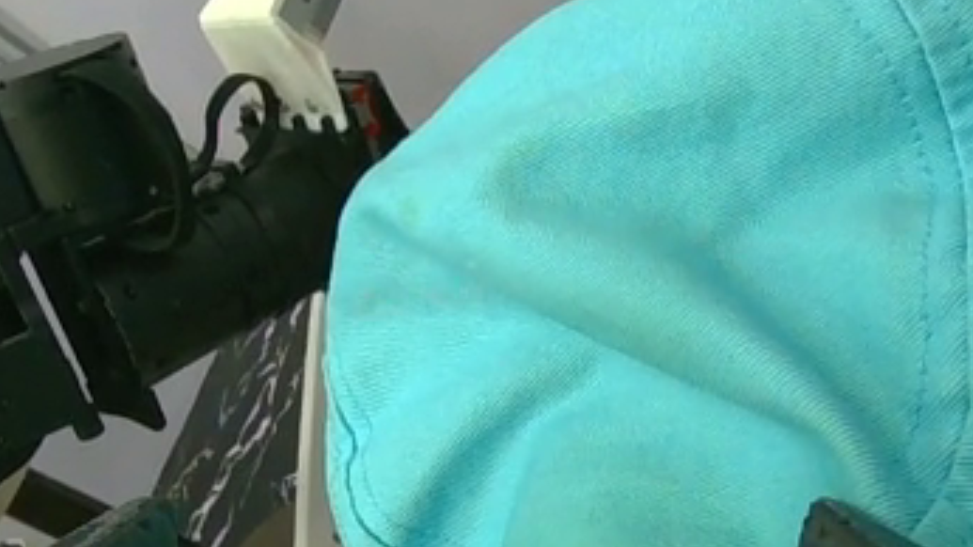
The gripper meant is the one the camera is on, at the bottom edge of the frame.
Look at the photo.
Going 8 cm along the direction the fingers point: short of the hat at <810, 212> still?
No.
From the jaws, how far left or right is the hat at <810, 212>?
Right 4.9 cm.
